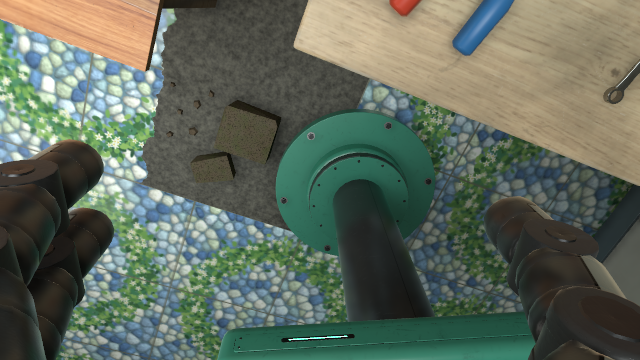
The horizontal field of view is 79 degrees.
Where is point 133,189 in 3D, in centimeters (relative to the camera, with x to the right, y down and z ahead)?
(-64.0, 3.3, 134.5)

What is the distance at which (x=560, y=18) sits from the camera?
364mm

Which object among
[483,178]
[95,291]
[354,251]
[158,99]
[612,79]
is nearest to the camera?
[612,79]

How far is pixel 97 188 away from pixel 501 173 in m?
1.394

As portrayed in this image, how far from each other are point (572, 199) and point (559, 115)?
122.3cm

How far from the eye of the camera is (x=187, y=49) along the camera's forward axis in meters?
1.166

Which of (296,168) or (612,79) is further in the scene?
(296,168)

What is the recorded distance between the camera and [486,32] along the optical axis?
34.7cm

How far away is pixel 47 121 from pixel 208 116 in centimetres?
50.7

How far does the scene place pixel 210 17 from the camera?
1133 millimetres

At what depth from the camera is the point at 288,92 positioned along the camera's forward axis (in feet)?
4.028

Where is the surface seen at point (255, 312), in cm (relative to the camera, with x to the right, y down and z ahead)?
(-26.0, 53.5, 158.2)

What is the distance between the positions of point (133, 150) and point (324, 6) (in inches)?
44.16

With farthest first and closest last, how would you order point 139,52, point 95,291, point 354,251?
point 95,291 → point 354,251 → point 139,52

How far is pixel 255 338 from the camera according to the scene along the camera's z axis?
21.83 inches

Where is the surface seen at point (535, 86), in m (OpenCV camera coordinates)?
(0.214, -0.093, 0.389)

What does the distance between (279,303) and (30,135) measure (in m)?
1.043

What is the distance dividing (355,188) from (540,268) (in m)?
1.054

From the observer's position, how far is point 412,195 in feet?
4.389

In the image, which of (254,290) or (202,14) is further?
(254,290)

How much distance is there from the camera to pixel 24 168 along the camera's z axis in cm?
9.4

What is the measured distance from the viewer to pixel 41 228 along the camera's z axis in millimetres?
82
